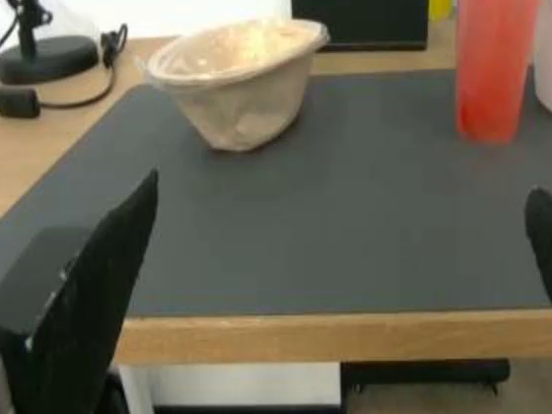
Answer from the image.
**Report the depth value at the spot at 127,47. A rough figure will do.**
87 centimetres

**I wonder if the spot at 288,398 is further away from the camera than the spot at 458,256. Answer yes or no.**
yes

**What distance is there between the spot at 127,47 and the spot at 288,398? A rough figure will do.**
73 centimetres

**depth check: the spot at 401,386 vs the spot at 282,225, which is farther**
the spot at 401,386

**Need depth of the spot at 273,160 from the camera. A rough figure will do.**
44 centimetres

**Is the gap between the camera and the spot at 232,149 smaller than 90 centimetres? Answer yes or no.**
yes

